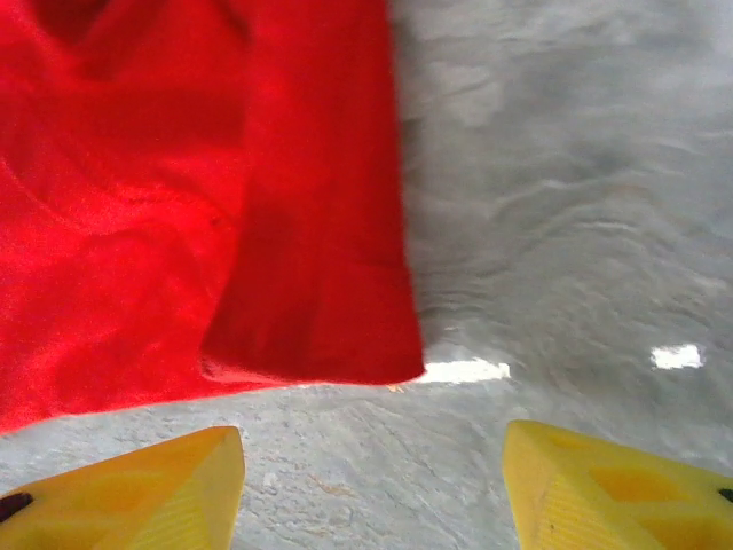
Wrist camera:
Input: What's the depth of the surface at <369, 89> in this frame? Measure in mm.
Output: 92 millimeters
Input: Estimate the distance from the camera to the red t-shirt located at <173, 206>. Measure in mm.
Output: 118 millimeters
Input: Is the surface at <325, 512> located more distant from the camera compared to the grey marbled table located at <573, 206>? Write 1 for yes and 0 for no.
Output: 1
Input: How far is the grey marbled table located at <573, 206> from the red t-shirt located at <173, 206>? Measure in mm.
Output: 98 millimeters
